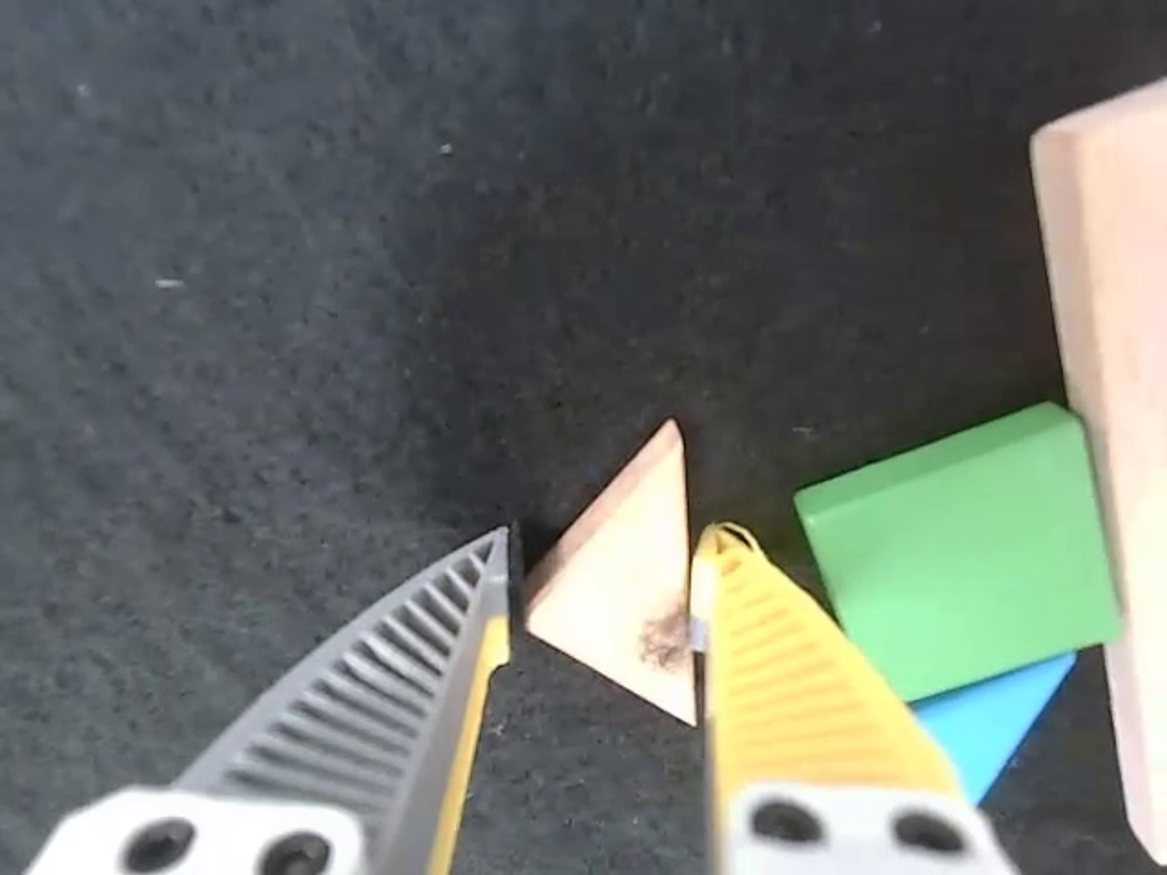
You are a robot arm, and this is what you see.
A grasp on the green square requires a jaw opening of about 3.4 centimeters.
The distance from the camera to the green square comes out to 10.7 centimeters.
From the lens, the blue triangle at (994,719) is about 11.7 centimeters away.
